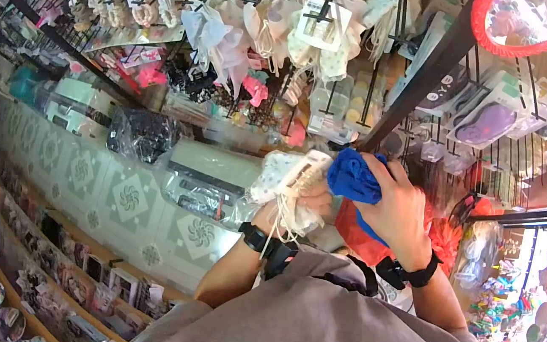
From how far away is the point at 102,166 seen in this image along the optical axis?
1.527 m

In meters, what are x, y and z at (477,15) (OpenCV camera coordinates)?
(0.193, -0.147, 0.158)

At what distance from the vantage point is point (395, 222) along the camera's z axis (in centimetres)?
33.8

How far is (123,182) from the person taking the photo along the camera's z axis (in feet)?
4.986

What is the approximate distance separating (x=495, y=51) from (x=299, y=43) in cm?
31.7

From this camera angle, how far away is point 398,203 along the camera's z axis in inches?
13.25

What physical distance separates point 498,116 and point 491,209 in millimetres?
945

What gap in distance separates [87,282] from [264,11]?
1322mm

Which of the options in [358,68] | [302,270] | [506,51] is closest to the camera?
[506,51]

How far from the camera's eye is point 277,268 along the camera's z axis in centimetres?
42.8

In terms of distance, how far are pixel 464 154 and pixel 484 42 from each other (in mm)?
533

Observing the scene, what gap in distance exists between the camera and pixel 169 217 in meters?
1.454

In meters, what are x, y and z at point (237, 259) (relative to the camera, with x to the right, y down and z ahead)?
(-0.063, 0.149, 0.419)

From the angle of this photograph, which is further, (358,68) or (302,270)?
(358,68)

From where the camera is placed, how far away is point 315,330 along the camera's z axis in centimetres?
26.4

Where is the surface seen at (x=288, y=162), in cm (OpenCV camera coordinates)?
(2.1, -1.3, 37.3)

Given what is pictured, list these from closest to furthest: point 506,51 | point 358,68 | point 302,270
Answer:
point 506,51 < point 302,270 < point 358,68

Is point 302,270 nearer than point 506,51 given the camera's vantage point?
No

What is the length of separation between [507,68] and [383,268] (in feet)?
1.430

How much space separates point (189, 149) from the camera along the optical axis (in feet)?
2.970

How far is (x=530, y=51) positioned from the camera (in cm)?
18.2

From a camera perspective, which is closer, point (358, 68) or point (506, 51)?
point (506, 51)

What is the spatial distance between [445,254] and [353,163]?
1146 millimetres
